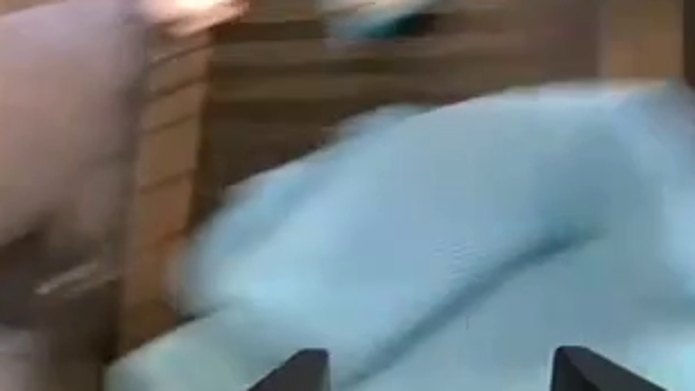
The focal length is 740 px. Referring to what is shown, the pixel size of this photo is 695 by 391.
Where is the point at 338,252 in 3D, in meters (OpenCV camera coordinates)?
(-0.003, 0.022, 0.278)

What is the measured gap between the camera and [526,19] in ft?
1.137

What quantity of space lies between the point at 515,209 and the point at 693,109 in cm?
11.5

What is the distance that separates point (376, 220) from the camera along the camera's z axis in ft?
0.908

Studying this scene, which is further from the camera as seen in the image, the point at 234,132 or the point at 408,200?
the point at 234,132

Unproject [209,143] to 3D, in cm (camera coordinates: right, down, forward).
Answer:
(-6.7, -2.5, 37.0)

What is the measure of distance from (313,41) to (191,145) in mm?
79

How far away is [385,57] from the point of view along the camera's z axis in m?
0.358

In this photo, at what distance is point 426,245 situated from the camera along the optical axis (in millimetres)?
270

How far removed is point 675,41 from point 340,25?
0.154 meters

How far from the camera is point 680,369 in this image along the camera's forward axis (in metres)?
0.241

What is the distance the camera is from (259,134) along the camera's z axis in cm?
36.5

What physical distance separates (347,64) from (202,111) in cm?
7.6

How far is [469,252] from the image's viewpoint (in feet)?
0.874

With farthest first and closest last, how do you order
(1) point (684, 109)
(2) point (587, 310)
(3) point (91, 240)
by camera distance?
(3) point (91, 240)
(1) point (684, 109)
(2) point (587, 310)

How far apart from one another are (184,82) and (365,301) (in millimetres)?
169

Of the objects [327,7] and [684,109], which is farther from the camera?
[327,7]

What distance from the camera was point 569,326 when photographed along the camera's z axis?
254 millimetres

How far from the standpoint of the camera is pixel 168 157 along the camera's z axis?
37.3cm

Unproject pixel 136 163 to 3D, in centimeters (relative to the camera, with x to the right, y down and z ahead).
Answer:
(-10.4, -1.5, 37.5)

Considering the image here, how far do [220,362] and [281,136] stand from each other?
123 mm

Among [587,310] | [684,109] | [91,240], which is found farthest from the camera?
[91,240]
